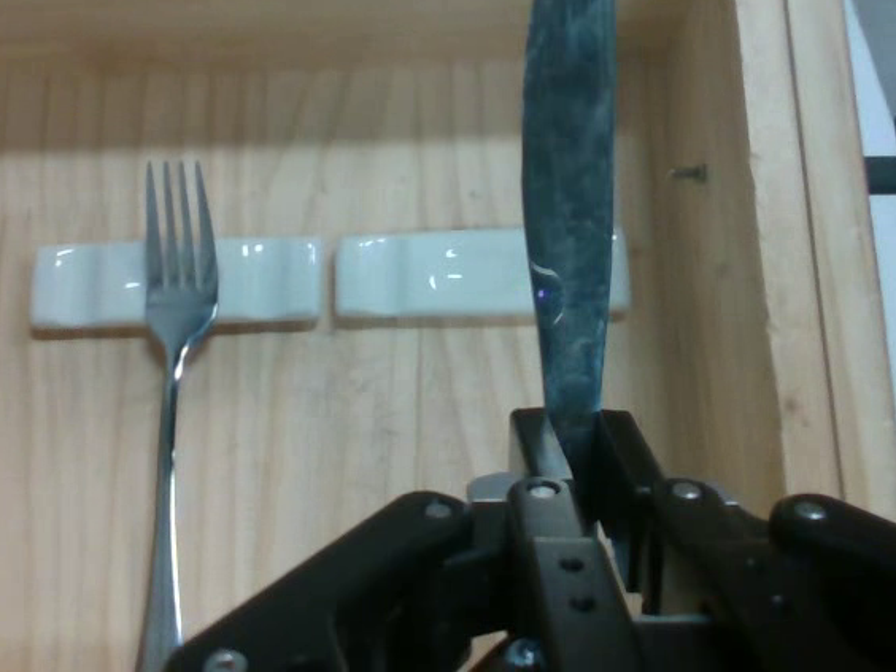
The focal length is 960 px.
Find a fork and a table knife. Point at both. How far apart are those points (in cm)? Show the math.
Fork: pixel (178, 324), depth ≈ 36.8 cm
Table knife: pixel (571, 196), depth ≈ 17.1 cm
Gap across the image ≈ 12.2 cm
Depth gap = 36.8 - 17.1 = 19.7 cm
Straight-line distance = √(gap across the image² + depth gap²) = √(12.2² + 19.7²) = 23.2 cm
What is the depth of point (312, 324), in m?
0.377
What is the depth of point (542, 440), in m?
0.167
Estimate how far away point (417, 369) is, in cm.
37.1
